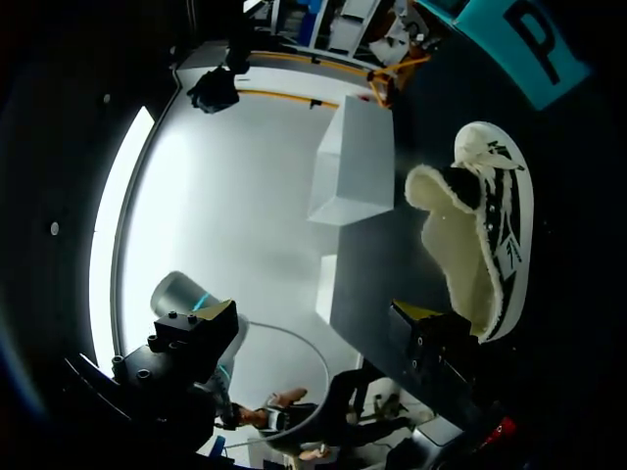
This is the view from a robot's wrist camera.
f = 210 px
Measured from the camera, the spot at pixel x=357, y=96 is 185 centimetres away.
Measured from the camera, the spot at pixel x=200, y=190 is 157 centimetres away.
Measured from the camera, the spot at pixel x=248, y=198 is 164 centimetres away.
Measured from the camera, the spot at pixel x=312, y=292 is 165 centimetres away.
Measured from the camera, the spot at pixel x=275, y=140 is 174 centimetres away.
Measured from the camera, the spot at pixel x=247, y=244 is 160 centimetres away.
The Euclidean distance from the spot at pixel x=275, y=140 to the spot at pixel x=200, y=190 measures 81 centimetres.
